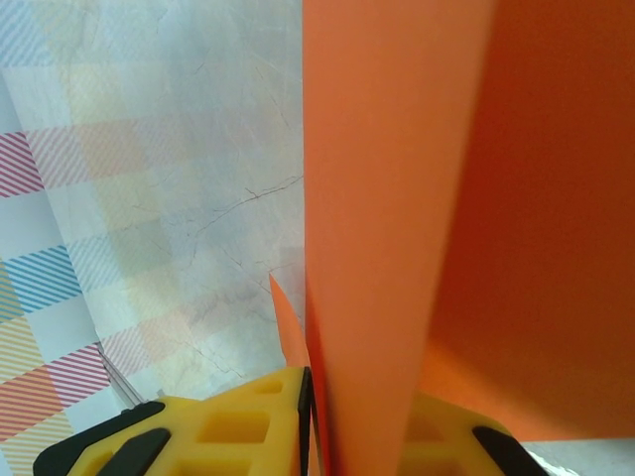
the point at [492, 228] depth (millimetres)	76
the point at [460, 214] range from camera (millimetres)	79
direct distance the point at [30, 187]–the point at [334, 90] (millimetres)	638
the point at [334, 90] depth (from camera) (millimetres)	97
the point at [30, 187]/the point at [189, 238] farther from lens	point at [30, 187]
